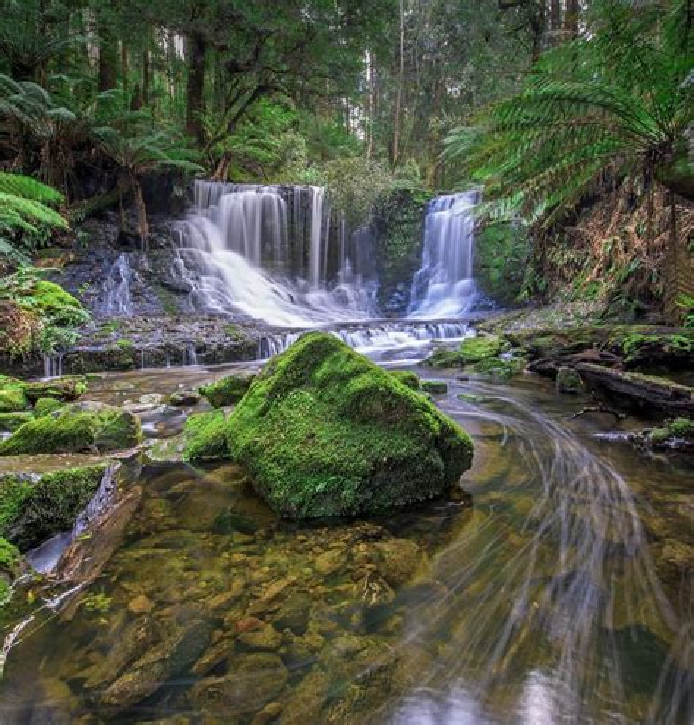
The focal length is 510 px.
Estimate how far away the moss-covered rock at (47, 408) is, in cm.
461.7
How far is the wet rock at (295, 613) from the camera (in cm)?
186.7
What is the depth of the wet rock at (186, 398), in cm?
524.2
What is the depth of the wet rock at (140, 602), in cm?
191.9
